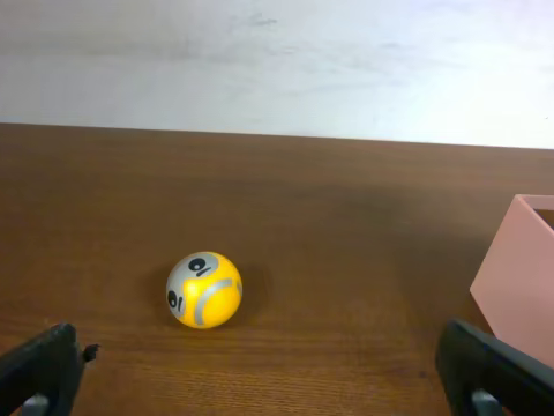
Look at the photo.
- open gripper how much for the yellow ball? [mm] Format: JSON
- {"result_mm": 56}
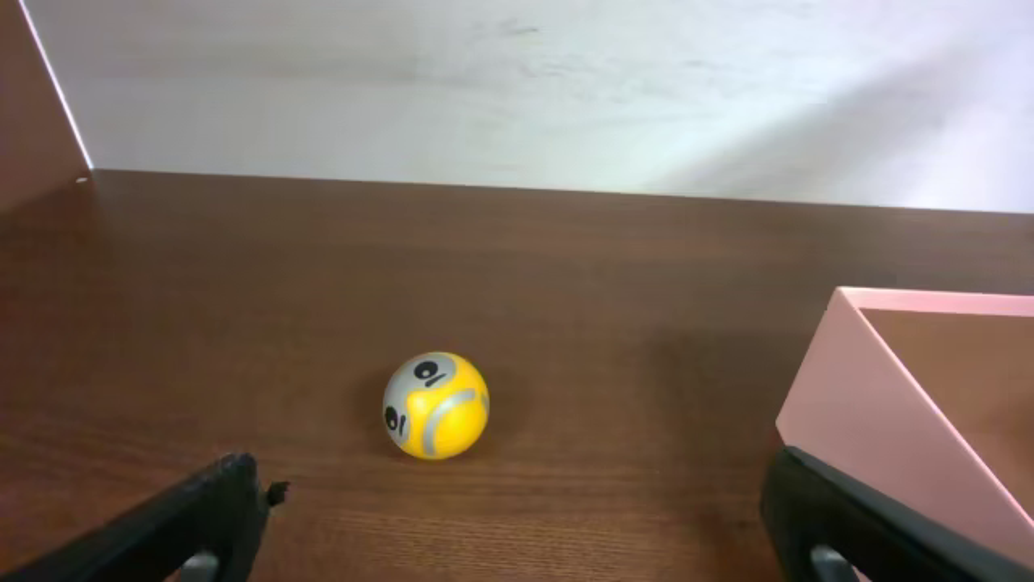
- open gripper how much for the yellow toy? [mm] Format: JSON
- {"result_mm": 57}
